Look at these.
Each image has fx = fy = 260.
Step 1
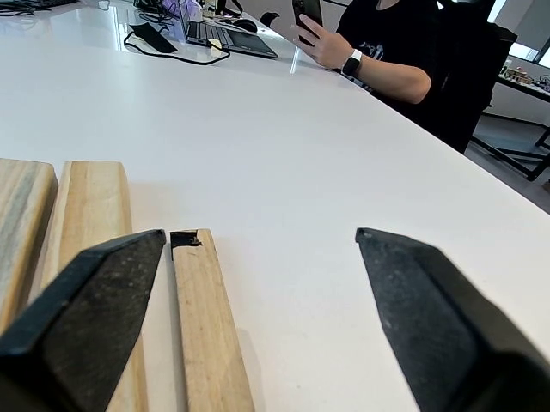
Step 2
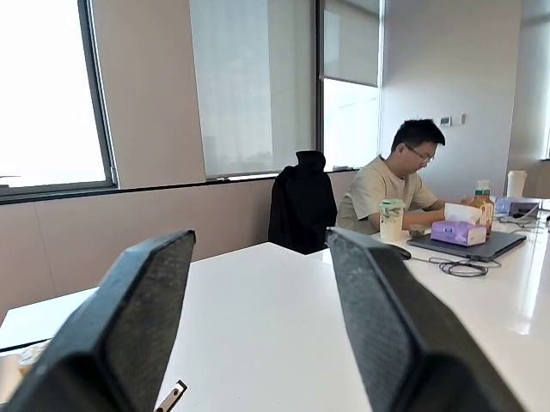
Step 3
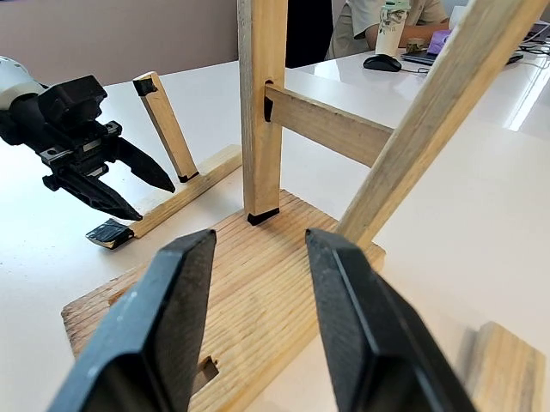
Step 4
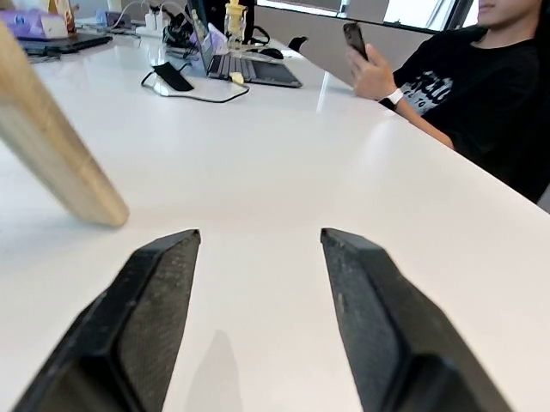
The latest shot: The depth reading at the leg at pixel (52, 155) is 15 cm.
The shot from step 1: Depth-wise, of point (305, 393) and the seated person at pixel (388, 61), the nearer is point (305, 393).
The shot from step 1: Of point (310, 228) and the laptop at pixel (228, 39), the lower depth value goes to point (310, 228).
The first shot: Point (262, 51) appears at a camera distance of 73 cm.
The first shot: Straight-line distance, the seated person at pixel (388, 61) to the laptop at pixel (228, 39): 49 cm.
